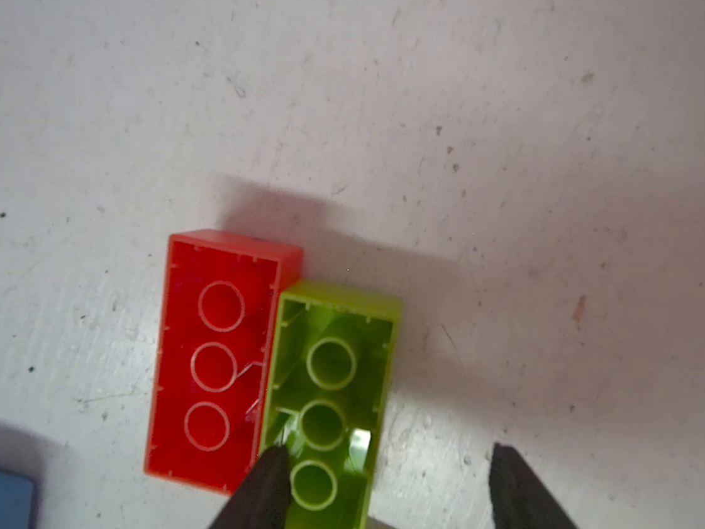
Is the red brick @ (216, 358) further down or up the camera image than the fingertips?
up

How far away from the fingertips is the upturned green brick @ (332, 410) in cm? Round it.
3 centimeters

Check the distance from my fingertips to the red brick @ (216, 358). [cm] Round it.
6 centimeters

